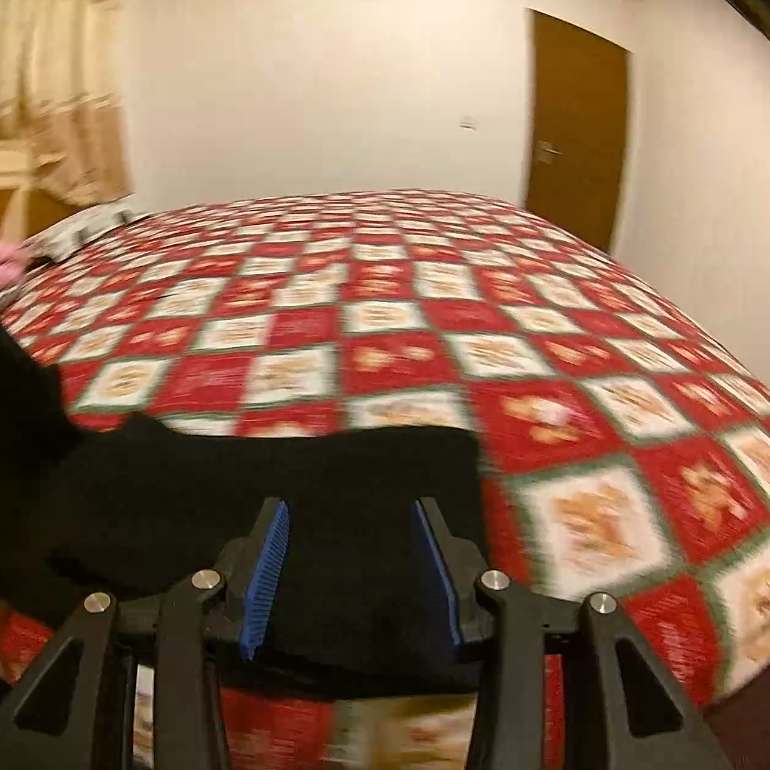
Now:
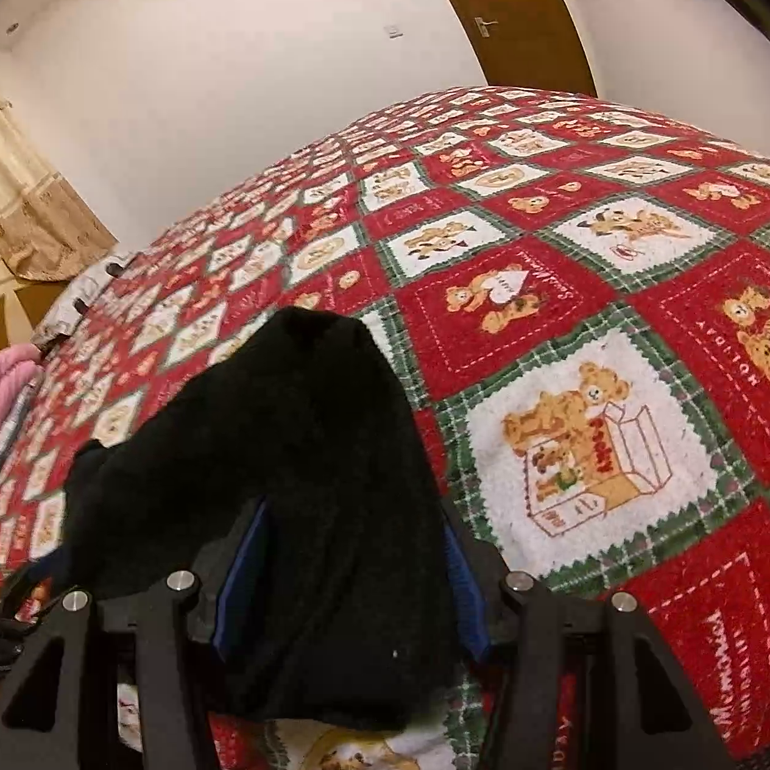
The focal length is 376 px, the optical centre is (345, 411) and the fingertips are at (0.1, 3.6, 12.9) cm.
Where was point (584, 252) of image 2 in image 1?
[606, 409]
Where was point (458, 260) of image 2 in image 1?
[515, 378]
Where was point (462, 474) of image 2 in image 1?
[519, 527]
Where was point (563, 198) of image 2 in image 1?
[591, 359]
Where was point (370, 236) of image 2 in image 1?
[431, 321]
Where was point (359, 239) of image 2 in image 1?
[423, 320]
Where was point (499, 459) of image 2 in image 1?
[547, 523]
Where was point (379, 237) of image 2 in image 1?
[441, 327]
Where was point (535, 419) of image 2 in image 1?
[571, 505]
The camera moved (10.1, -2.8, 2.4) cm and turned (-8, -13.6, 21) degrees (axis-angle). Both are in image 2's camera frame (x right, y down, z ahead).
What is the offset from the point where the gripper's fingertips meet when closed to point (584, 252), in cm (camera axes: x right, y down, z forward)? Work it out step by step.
Same point in image 1: (606, 409)
Lens distortion: too large to triangulate
Depth by eye ≈ 14.8 cm
Right of the camera ≈ 12.0 cm
Down from the camera ≈ -8.0 cm
Offset = (right, down, depth) - fingertips = (12.0, -8.0, 14.8) - (0.1, 3.6, 12.9) = (11.9, -11.6, 1.9) cm
Between the fingers? no
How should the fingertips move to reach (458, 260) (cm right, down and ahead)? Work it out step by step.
Same point in image 1: (515, 378)
Lens distortion: significant, but it mostly cancels in the depth
With the camera's turn undone = (515, 378) rotated by (8, 13.6, -21) degrees = (605, 227)
Shift in x = 605 - 458 = 147 px
Pixels from centre = 605 - 345 = 260 px
Depth = (focal length * move right - pixels from centre * move ahead) / shift = (376 * 10.1 - 260 * 2.4) / 147 = (3797.6 - 624) / 147 = 3173.6 / 147 = 21.6 cm
Right of the camera ≈ 7.1 cm
Down from the camera ≈ -9.6 cm
Offset = (right, down, depth) - fingertips = (7.1, -9.6, 21.6) - (0.1, 3.6, 12.9) = (7.0, -13.2, 8.7) cm
Between the fingers? no
